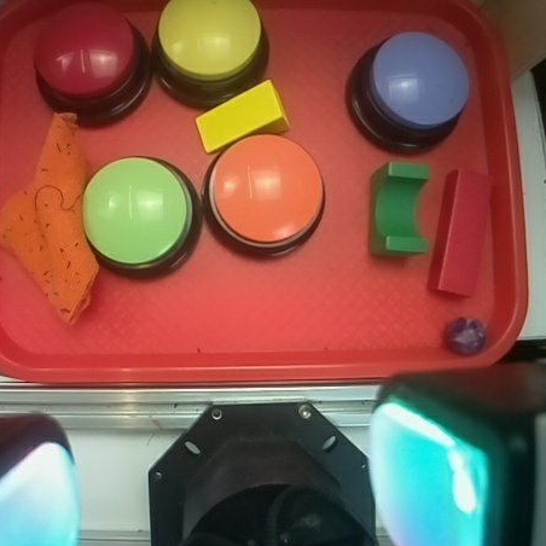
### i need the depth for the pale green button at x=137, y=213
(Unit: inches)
10.1 in

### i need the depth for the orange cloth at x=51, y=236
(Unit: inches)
9.9 in

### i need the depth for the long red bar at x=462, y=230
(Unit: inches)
11.0 in

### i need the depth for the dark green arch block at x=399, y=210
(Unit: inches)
11.1 in

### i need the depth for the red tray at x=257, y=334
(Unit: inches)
11.5 in

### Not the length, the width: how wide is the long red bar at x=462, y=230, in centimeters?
3.5 cm

